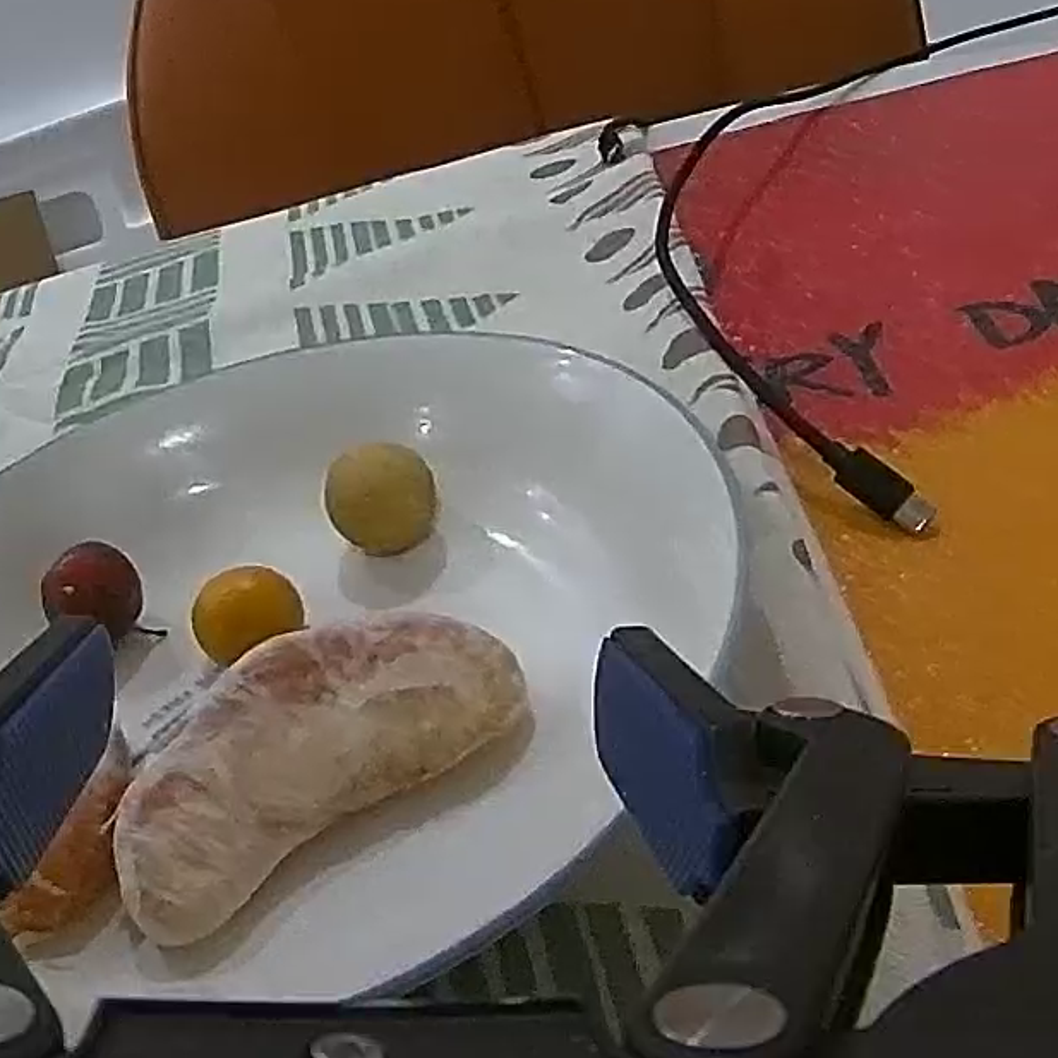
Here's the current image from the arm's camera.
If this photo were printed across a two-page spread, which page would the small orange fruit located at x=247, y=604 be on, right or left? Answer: left
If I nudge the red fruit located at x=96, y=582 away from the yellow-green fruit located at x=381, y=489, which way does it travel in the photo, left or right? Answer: left
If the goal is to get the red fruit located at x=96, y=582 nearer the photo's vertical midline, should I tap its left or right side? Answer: left
